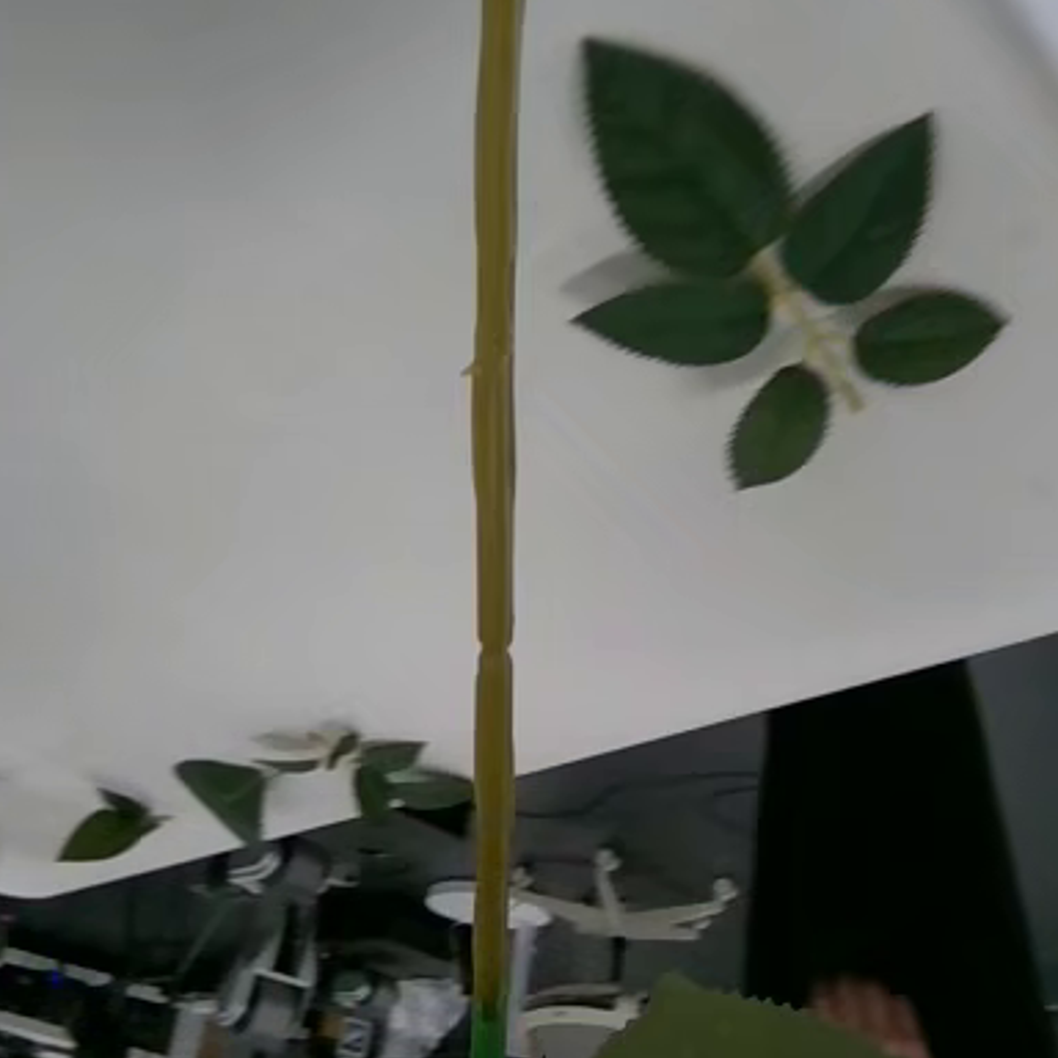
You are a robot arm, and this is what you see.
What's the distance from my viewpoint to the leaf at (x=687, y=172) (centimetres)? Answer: Close to 28.3 centimetres.
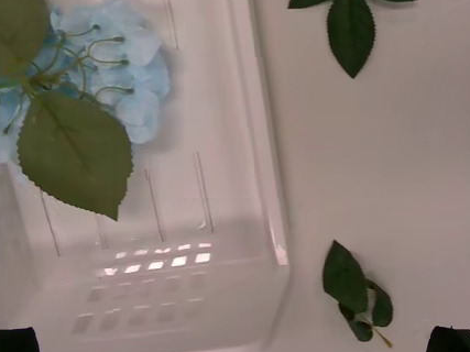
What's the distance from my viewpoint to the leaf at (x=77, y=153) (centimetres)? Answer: Close to 34.1 centimetres.
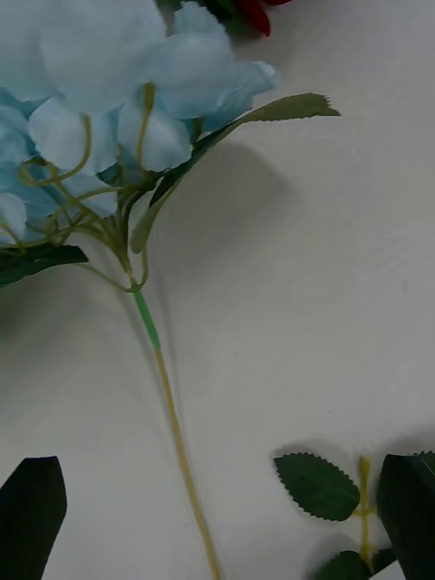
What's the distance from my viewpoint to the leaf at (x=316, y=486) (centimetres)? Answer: Close to 18.4 centimetres.
